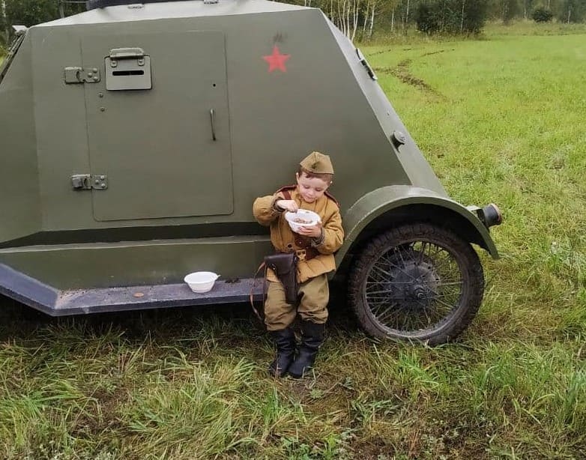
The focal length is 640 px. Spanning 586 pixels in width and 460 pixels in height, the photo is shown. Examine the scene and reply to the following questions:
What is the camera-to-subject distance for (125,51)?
3252 mm

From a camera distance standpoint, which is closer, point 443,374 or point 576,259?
point 443,374

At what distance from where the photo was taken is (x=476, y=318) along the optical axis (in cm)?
404

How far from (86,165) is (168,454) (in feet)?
4.99

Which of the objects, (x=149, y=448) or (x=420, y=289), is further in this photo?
(x=420, y=289)

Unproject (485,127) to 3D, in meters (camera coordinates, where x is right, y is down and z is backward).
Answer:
(2.86, -1.52, -9.51)

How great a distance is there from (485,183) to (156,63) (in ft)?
14.6

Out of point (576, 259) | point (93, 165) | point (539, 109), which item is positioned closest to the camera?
point (93, 165)

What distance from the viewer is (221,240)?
3.52 metres

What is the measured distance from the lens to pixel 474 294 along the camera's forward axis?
11.7 ft

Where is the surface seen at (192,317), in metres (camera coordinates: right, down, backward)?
(-0.63, 0.55, -4.01)

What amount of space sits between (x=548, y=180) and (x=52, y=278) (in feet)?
17.2

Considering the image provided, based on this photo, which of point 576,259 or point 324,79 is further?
point 576,259

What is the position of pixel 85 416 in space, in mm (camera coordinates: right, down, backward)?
(-1006, 901, -3102)

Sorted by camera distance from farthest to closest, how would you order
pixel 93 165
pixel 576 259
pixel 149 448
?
pixel 576 259
pixel 93 165
pixel 149 448

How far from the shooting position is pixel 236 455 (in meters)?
2.85

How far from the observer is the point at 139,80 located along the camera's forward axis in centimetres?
329

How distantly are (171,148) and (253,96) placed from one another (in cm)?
51

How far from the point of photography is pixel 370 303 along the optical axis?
368 centimetres

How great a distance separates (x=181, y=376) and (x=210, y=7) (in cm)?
201

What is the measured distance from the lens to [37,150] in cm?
332

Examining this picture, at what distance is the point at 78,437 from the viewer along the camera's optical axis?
296cm

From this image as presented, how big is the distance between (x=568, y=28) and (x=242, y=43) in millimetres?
33124
